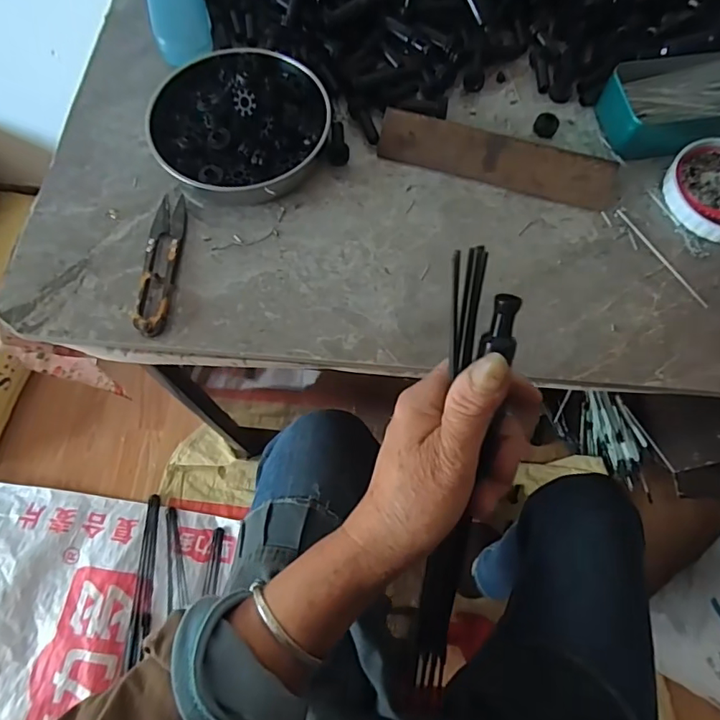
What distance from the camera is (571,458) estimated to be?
1.082m

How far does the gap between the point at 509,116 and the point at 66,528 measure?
1.101m

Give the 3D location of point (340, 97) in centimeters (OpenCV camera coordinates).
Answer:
(-1.7, -22.7, 44.2)

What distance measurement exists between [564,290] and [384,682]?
1.105 feet

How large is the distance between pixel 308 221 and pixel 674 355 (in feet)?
0.926

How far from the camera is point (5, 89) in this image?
1166 millimetres

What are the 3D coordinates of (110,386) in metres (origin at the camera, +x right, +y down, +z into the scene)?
(-0.249, 0.026, 0.509)

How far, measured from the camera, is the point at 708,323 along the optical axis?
364 mm

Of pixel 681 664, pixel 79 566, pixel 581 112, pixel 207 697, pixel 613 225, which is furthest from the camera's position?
pixel 79 566

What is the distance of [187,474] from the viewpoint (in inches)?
42.60

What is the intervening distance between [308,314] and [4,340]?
0.237m

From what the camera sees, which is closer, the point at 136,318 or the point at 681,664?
the point at 136,318

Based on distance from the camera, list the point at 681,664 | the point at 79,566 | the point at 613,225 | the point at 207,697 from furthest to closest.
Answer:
the point at 79,566, the point at 681,664, the point at 613,225, the point at 207,697

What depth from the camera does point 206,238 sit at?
1.280ft

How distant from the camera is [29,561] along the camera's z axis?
3.367ft

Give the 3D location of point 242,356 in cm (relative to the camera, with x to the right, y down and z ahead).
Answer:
(-8.3, -0.2, 35.9)

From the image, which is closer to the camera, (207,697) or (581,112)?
(207,697)

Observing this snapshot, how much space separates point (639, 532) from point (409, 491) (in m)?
0.460

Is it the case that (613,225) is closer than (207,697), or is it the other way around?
(207,697)

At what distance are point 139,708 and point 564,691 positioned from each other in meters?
0.364

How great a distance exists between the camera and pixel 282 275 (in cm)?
37.8

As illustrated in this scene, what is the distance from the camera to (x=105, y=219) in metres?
0.397

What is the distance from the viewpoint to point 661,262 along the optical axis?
1.255ft
